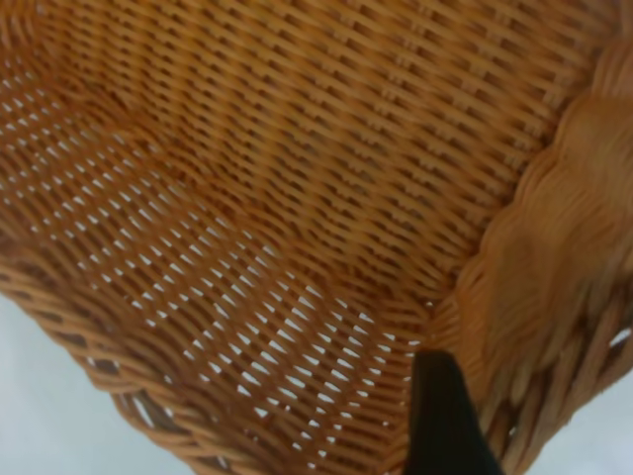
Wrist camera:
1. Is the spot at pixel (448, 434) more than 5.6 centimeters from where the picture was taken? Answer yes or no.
Yes
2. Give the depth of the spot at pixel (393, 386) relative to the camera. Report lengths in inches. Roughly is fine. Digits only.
8
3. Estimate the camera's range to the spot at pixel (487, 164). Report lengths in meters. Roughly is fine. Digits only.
0.19
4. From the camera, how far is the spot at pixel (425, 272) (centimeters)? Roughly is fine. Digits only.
22
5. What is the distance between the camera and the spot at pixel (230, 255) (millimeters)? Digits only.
233
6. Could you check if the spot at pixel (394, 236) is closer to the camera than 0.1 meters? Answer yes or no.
No
